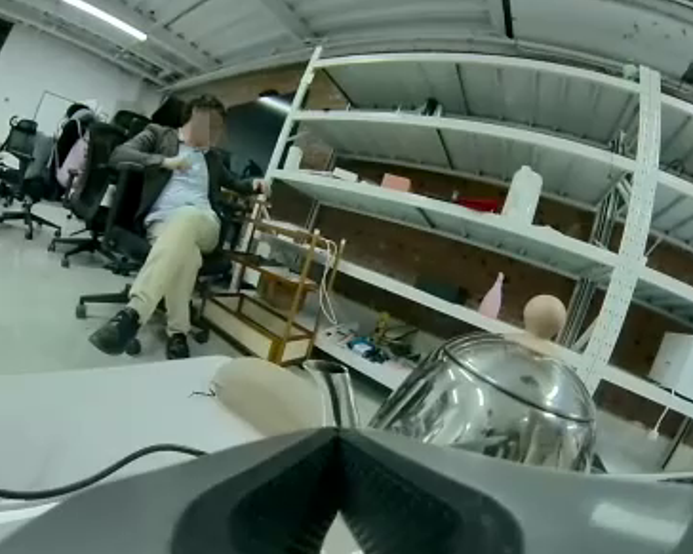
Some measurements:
How far into the scene is the spot at (164, 138), counting from the camera?
1.11 m
How far into the scene is the spot at (387, 345), counting from the camera?
1.61 m
How far into the scene is the spot at (364, 63), counting from the camera?
1.54 m
How far into the scene is the spot at (185, 145), counting from the camera?
1.19 m
How far into the scene is the spot at (271, 311), counting from the camera?
1.64 m
